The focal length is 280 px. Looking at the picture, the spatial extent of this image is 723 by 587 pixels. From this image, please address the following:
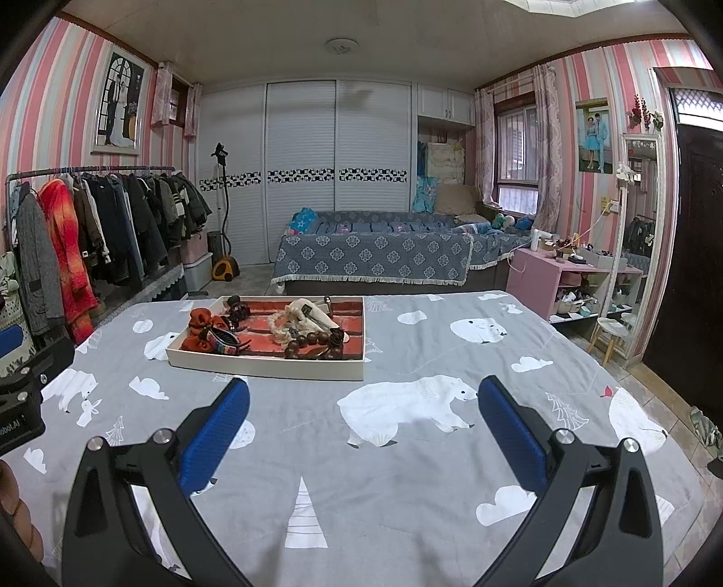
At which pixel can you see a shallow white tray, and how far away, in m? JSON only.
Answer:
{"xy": [266, 366], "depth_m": 0.372}

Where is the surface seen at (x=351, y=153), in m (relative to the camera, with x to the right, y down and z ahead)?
(-0.134, -1.856, 3.278)

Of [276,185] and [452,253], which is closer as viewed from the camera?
[452,253]

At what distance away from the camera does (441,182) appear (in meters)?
3.607

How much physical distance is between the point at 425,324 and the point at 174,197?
2376 millimetres

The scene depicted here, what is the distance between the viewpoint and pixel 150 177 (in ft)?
5.353

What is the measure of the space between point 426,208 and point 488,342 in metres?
3.492

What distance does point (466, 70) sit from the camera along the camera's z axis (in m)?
2.458

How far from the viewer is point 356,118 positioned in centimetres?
309.9

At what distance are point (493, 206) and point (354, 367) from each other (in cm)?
347.6

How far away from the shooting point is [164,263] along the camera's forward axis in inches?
80.62

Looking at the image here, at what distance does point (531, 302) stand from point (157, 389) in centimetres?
204.0

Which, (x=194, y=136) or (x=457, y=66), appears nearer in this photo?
(x=457, y=66)

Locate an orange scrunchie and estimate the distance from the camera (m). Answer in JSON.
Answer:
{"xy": [201, 321], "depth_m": 0.444}

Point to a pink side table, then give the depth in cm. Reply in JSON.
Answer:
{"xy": [555, 275], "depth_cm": 145.6}

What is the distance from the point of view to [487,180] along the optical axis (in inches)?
123.64

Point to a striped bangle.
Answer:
(222, 339)

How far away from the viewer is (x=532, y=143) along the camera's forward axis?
2434mm

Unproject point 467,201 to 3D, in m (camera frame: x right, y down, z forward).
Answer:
(1.503, -1.347, 3.600)

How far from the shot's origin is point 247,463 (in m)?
0.236

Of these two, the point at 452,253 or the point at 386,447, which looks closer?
the point at 386,447
